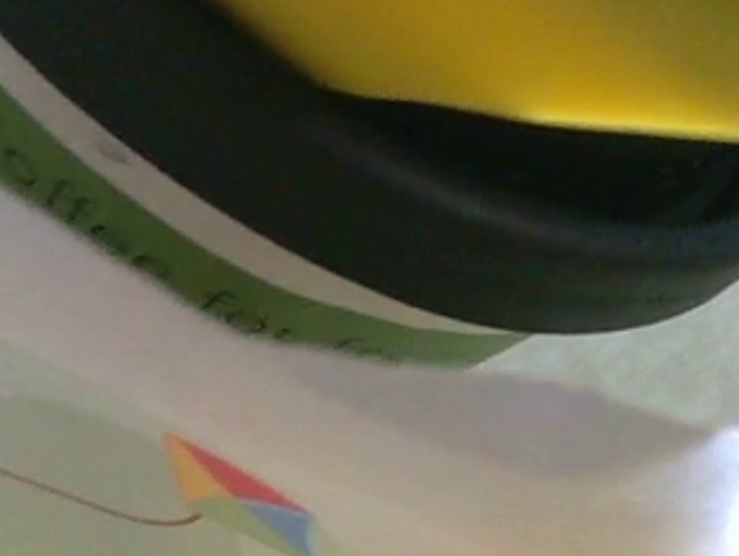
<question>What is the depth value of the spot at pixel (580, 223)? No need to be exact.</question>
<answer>6 centimetres</answer>
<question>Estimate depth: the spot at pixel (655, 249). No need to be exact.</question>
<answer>6 centimetres</answer>
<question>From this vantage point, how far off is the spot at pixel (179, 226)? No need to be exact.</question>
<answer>6 centimetres</answer>
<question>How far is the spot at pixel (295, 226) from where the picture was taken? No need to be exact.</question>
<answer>6 centimetres</answer>
